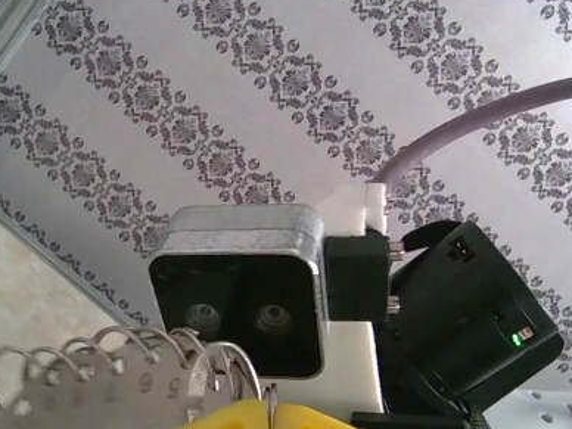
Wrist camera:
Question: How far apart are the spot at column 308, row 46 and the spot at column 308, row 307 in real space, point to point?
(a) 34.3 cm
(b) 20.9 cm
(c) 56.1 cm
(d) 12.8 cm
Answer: (c)

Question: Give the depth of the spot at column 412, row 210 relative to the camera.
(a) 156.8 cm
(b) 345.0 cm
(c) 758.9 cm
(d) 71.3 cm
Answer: (d)

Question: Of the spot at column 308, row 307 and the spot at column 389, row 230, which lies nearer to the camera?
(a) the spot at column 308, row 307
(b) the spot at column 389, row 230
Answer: (a)

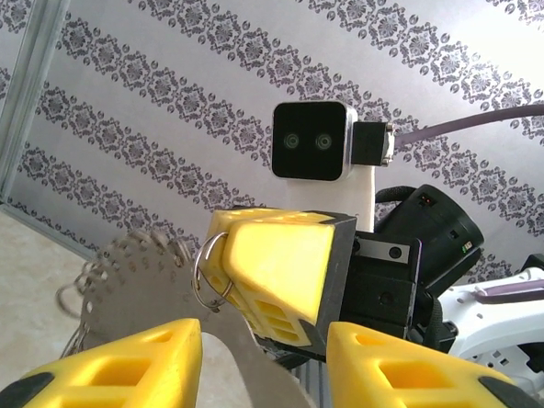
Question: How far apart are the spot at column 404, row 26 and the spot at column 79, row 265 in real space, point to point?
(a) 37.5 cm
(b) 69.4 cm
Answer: (b)

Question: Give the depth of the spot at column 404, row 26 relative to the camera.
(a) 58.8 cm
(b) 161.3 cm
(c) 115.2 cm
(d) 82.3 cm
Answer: (a)

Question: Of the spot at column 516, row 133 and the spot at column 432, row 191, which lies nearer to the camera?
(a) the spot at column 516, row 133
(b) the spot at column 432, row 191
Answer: (b)

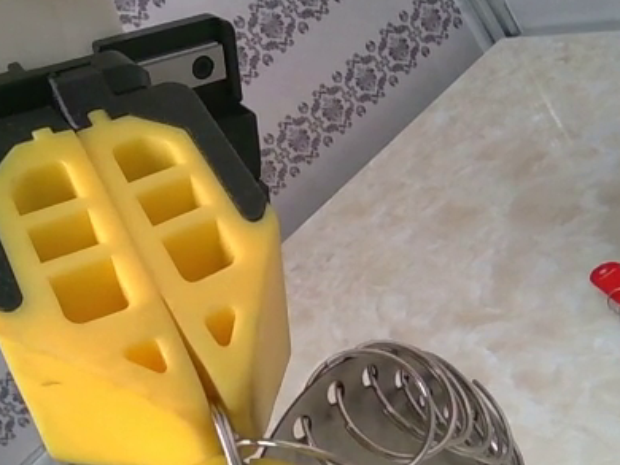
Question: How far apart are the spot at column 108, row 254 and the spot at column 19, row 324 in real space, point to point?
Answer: 1.8 cm

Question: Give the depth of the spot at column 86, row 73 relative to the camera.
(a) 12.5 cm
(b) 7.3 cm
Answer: (a)

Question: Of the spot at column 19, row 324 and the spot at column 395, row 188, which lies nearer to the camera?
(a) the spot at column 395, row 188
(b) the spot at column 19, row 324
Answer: (b)

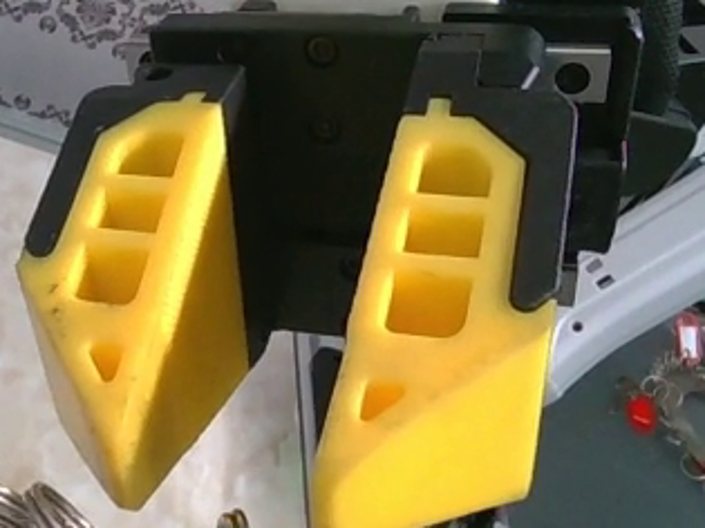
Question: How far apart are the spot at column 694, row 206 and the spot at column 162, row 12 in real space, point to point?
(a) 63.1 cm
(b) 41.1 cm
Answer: (b)

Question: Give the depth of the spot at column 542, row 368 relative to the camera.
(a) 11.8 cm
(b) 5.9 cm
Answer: (a)

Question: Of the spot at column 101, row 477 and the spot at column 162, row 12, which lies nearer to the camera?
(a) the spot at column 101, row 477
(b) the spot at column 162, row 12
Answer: (a)

